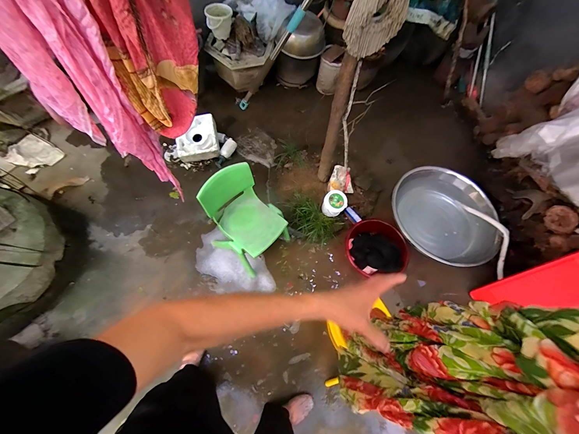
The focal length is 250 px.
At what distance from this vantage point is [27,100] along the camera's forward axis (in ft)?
4.62

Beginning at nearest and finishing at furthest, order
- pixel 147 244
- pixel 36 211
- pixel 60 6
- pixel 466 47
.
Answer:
pixel 60 6 → pixel 36 211 → pixel 147 244 → pixel 466 47

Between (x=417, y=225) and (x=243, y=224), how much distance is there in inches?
40.82

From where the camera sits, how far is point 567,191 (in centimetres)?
105.8

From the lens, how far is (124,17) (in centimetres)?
59.4

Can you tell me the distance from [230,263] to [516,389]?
4.074ft

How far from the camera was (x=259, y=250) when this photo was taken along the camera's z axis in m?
1.20

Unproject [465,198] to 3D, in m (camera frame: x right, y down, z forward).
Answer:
(1.017, -0.109, 1.476)

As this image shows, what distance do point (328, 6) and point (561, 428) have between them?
2185mm

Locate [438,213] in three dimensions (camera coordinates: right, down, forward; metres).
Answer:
(0.883, -0.022, 1.514)

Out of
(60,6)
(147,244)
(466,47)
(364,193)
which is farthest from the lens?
(466,47)

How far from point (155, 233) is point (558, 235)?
81.34 inches

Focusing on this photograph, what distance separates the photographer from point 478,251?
4.642ft

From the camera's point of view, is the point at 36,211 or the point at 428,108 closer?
the point at 36,211

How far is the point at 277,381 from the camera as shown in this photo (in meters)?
1.15

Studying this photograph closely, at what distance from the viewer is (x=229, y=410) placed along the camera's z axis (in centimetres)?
110.5

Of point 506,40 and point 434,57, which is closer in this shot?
point 506,40

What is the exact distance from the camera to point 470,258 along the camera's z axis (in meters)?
1.43

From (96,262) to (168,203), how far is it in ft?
1.53

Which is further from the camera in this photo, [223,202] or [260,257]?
[260,257]

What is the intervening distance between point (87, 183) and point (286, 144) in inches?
48.16

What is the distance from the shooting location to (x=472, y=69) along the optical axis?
1.84 meters

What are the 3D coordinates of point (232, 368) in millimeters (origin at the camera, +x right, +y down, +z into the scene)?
(-259, 689, 1157)
